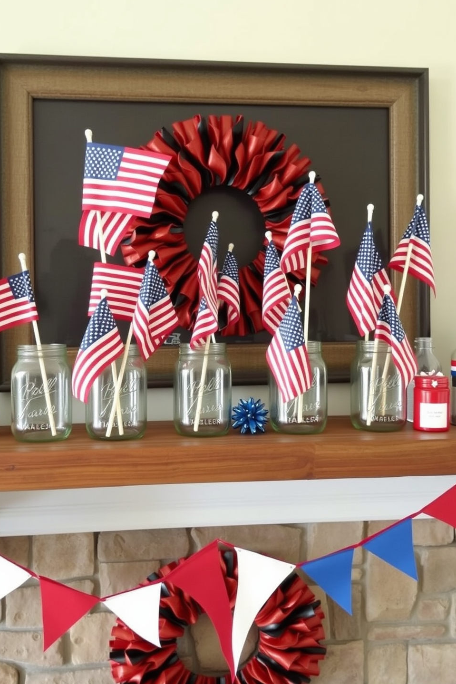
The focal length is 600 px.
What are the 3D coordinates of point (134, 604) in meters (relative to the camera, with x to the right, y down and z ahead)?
(-0.16, 0.45, 1.02)

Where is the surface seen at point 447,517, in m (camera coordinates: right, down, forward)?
(0.39, 0.31, 1.06)

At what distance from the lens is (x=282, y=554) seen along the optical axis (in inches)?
49.6

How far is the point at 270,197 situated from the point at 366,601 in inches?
34.5

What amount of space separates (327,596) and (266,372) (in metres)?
0.50

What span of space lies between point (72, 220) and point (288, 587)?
0.86m

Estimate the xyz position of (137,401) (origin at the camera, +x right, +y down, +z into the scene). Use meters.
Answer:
(-0.17, 0.11, 1.10)

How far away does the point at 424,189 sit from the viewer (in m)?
1.25

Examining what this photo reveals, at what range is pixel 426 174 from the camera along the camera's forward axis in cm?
125

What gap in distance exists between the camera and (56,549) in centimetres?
121

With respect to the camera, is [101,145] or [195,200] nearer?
[101,145]

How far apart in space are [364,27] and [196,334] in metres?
0.76

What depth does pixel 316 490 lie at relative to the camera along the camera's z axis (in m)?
1.21

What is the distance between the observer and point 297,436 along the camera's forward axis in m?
1.09

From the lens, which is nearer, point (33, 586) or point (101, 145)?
point (101, 145)

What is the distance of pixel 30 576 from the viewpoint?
0.97 m

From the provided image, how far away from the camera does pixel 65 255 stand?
1194mm

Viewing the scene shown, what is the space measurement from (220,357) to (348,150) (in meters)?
0.52

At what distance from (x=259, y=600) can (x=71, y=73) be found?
1.05 m

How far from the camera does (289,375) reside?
40.8 inches
